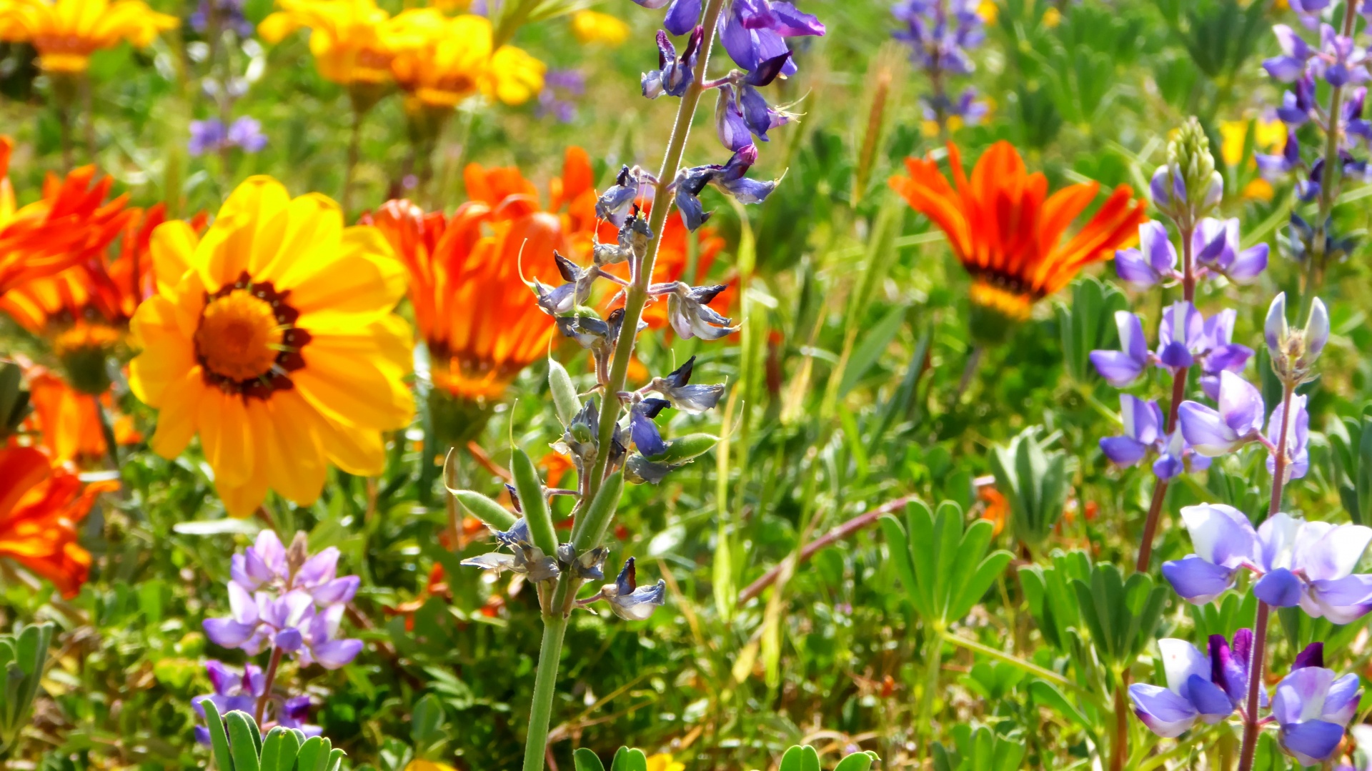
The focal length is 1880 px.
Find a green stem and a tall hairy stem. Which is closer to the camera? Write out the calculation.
Green stem: at (547, 677), depth ≈ 36.2 cm
Tall hairy stem: at (1172, 408), depth ≈ 44.5 cm
Depths: 36.2 < 44.5
Closer: green stem
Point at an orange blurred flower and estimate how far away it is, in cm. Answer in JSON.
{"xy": [1017, 226], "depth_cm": 58.3}
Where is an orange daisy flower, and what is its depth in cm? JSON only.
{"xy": [487, 271], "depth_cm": 48.9}
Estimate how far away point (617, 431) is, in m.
0.361
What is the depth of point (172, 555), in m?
0.549
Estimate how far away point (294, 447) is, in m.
0.478
